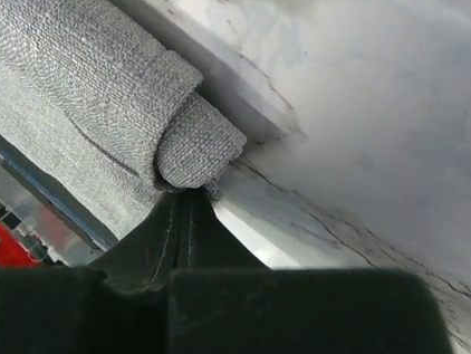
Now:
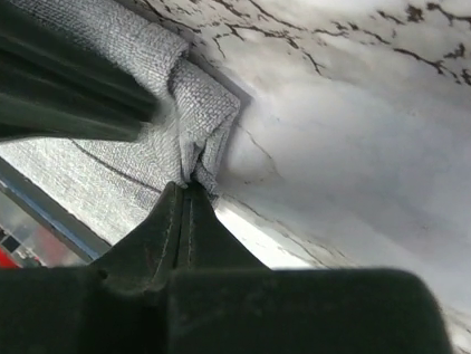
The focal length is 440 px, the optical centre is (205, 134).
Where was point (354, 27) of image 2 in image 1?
out of view
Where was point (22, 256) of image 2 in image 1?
[23, 233]
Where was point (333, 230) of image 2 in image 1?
[362, 202]
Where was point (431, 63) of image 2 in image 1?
out of view
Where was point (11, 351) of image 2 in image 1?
on the gripper
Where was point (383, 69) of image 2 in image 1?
out of view
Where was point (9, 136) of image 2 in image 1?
moved
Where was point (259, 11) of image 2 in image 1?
out of view
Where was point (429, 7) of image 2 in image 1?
out of view
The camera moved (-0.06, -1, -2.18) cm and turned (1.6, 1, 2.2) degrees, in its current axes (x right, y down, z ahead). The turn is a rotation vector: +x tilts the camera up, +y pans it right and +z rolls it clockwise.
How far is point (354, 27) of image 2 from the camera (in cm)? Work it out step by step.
Match in image 1: out of view, so can't triangulate
Depth by eye ≈ 7.4 cm
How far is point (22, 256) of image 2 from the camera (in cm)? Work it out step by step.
Match in image 1: (23, 233)
Lens distortion: small
Corrected for the turn = (23, 233) rotated by (-1.6, -1, -2.2) degrees = (17, 254)
Shift in x = 17 - 22 = -5 px, too small to triangulate
Depth by eye ≈ 87.4 cm
